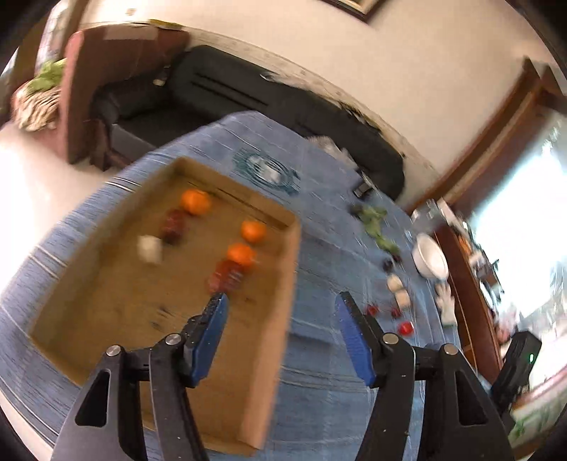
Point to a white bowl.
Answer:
(430, 261)

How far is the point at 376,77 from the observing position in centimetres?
111.6

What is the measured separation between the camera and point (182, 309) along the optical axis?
0.188m

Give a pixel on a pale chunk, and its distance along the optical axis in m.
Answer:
(150, 249), 0.182 m

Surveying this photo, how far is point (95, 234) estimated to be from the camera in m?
0.149

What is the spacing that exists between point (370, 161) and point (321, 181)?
98.3 cm

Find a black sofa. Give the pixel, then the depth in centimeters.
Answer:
(265, 103), 116.7 centimeters

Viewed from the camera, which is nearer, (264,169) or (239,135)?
(264,169)

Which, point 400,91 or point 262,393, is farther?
point 400,91

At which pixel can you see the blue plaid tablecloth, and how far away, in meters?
(330,248), 0.379 meters

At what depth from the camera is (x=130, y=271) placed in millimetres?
180

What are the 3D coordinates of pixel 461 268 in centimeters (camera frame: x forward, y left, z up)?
(76.1, -84.2, -14.2)

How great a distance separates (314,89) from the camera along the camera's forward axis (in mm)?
1252

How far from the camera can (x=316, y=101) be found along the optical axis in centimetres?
118.2

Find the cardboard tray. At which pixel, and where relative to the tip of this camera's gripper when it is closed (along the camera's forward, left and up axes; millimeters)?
(106, 305), offset (15, 163, -27)

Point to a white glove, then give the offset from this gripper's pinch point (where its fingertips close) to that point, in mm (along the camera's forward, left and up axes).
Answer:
[447,308], offset (326, -461, -161)

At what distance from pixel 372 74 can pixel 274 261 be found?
1.572m

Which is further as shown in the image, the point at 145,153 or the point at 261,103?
the point at 261,103

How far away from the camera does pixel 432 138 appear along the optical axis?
1276 mm

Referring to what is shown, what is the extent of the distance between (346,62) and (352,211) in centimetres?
132.4

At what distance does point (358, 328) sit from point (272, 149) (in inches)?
20.15

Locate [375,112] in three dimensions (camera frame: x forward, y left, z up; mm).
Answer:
(1286, -678, 911)

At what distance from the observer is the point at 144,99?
91.2cm
